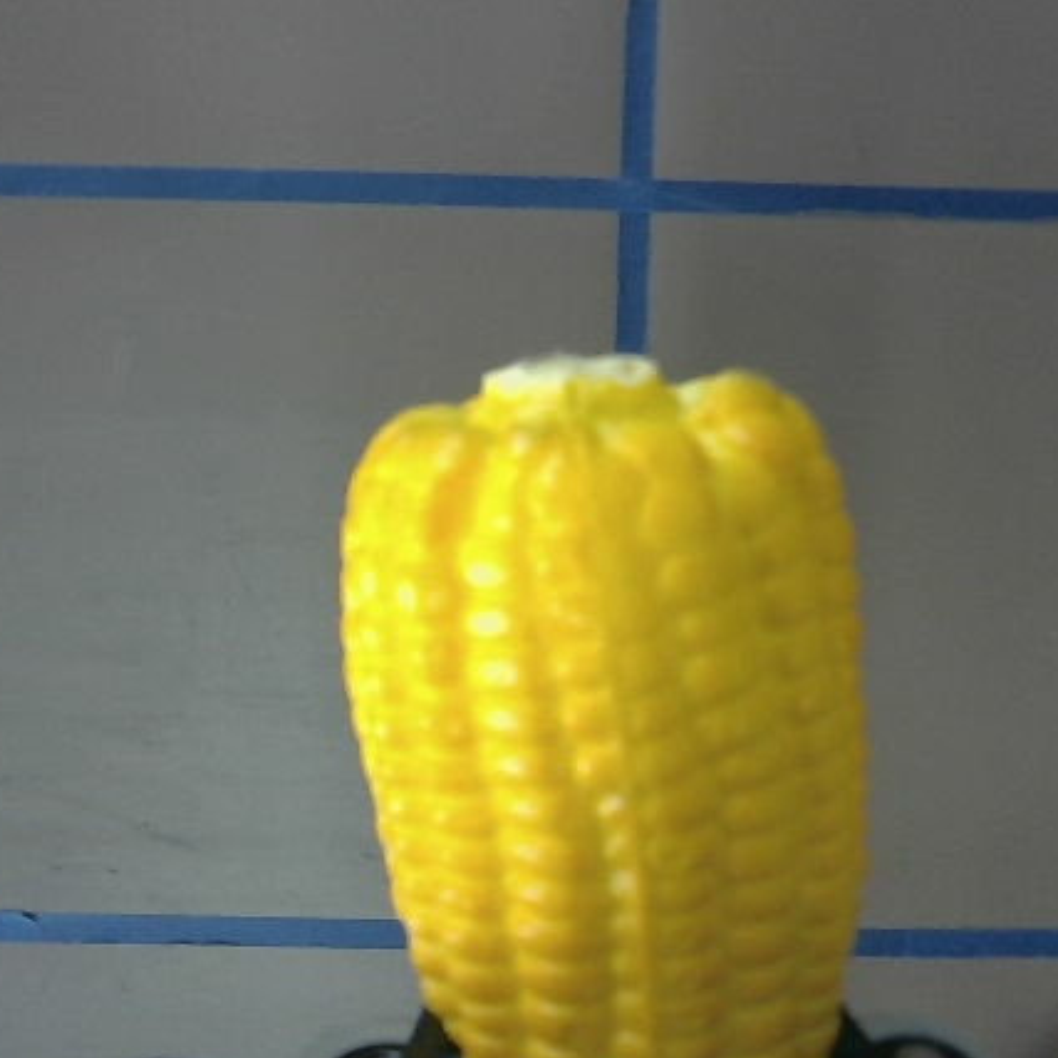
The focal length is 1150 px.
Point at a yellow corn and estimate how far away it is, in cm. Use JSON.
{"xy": [603, 588], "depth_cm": 9.6}
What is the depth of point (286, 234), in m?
0.350
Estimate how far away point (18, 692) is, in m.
0.363
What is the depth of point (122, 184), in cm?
34.8
